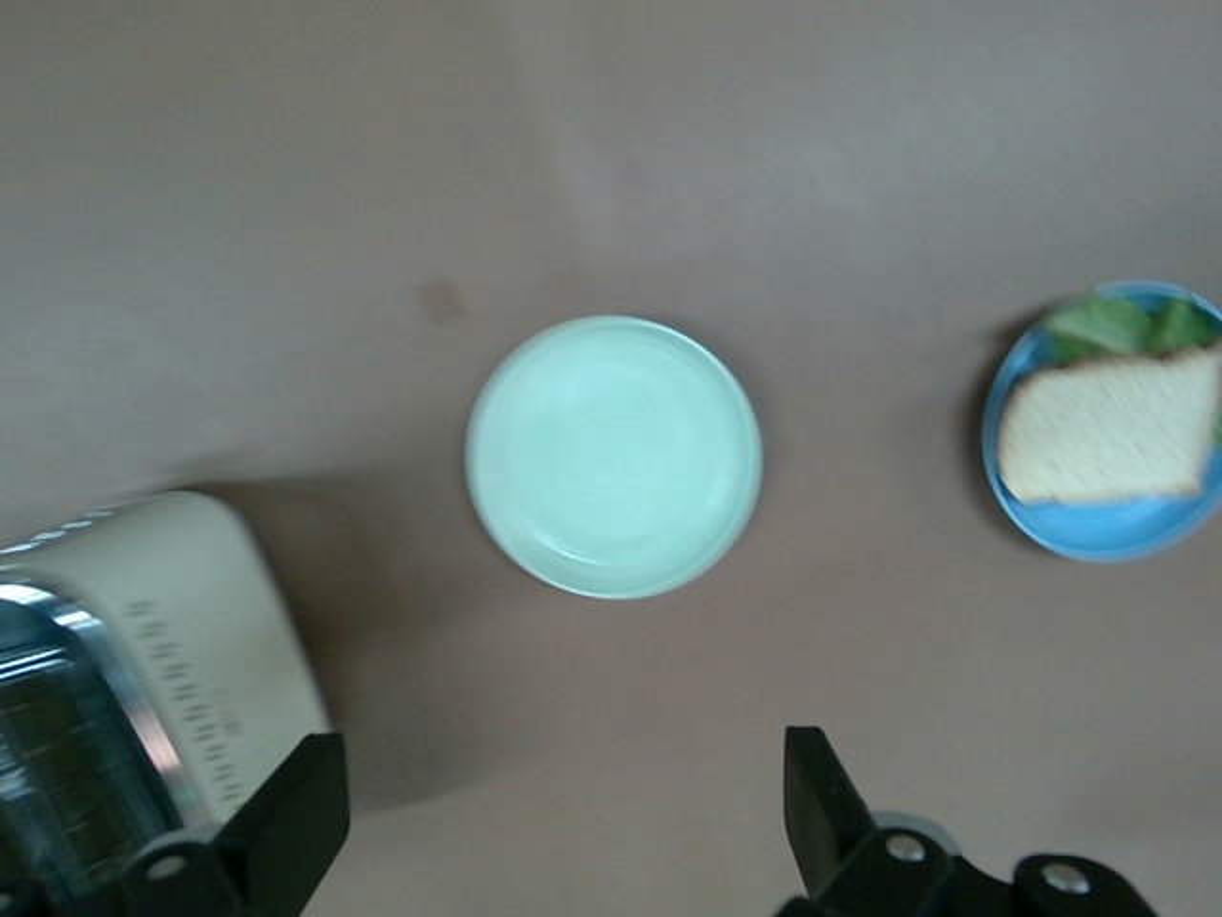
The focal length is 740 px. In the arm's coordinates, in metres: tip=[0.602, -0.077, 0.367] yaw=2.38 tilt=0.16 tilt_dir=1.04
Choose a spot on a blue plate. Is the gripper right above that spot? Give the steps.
Blue plate: at (613, 434)
Where the gripper would land: (583, 429)
Offset right in the image ~ 0.022 m
Offset up in the image ~ -0.004 m
Image right, in the arm's axes = (cos(yaw), sin(yaw)) = (cos(2.38), sin(2.38)) = (-0.724, 0.690)
Image up, in the arm's axes = (-sin(yaw), cos(yaw)) = (-0.690, -0.724)
Move = offset right * image right + offset up * image up = 0.022 * (-0.724, 0.690) + (-0.004) * (-0.690, -0.724) = (-0.013, 0.018) m
New position = tip + move = (0.602, -0.077) + (-0.013, 0.018) = (0.589, -0.059) m
Distance to move = sqrt((-0.013)**2 + 0.018**2) = 0.022 m
Lined up (within 0.02 m)? 0.022 >= 0.02, so no
